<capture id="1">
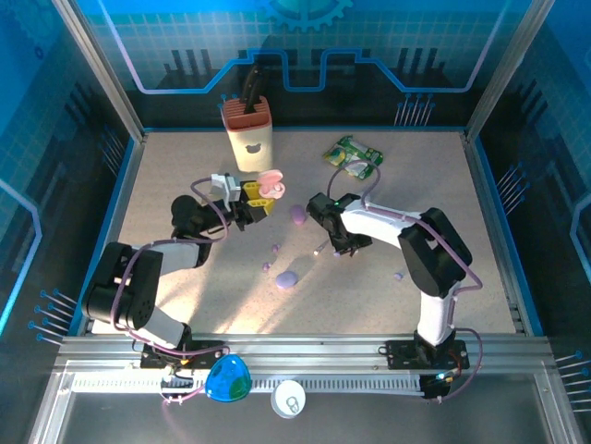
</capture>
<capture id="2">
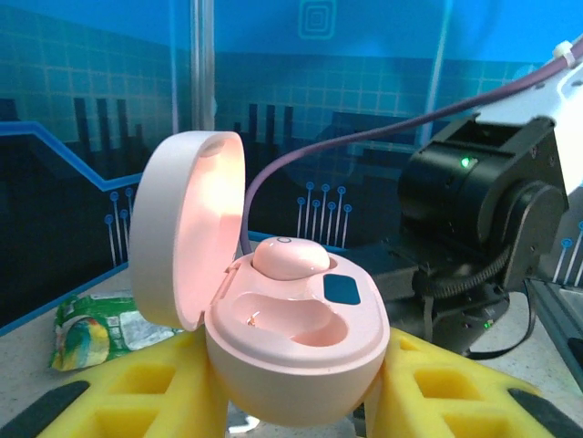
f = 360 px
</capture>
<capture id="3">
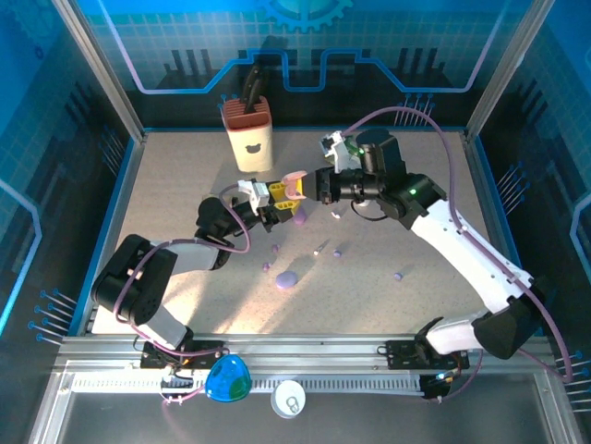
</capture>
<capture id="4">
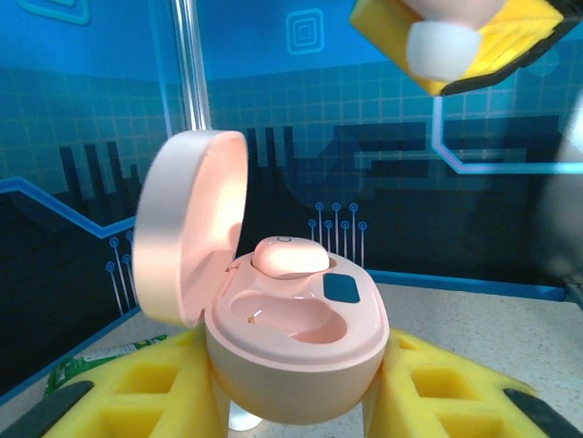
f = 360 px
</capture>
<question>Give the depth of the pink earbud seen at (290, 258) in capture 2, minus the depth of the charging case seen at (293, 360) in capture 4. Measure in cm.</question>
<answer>3.0 centimetres</answer>
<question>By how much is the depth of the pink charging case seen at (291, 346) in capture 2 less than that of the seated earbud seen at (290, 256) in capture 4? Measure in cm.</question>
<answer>3.0 centimetres</answer>
